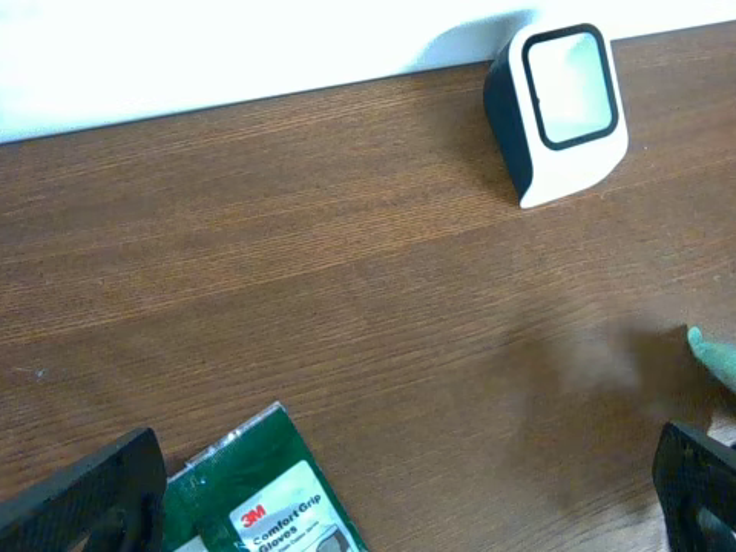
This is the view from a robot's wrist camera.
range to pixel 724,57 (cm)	48.3
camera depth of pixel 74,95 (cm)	36.6
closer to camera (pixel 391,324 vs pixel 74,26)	pixel 74,26
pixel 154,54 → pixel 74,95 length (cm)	6.9
